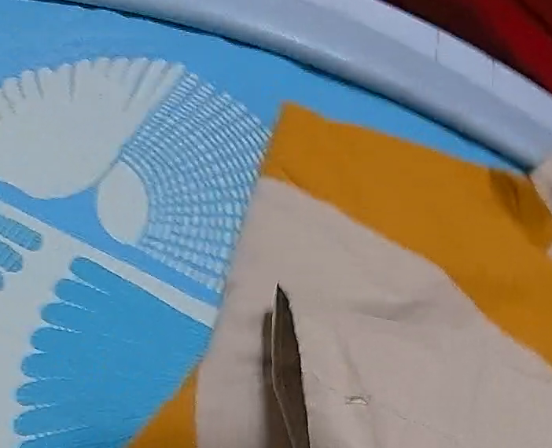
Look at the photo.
The surface at 237,95 and the surface at 222,224 are 0.12 m apart.
Seen from the camera, the surface at 222,224 lies at a depth of 0.28 m.
From the look of it, the surface at 237,95 is 0.34 m from the camera.
The surface at 222,374 and the surface at 255,214 are 0.09 m apart.
